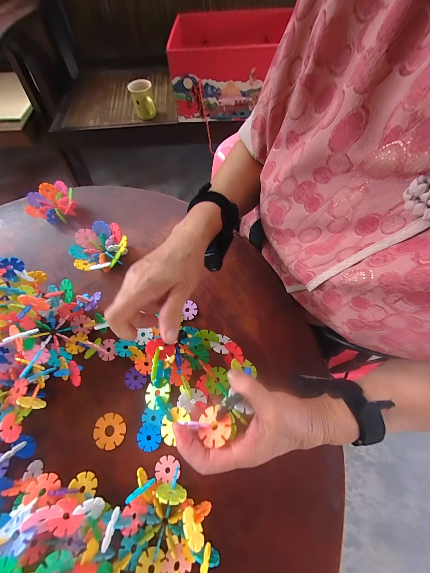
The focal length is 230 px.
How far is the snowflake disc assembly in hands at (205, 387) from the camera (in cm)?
25.0
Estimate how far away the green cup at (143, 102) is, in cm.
79.4
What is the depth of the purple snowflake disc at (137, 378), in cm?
33.2
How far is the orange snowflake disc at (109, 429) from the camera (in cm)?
31.2
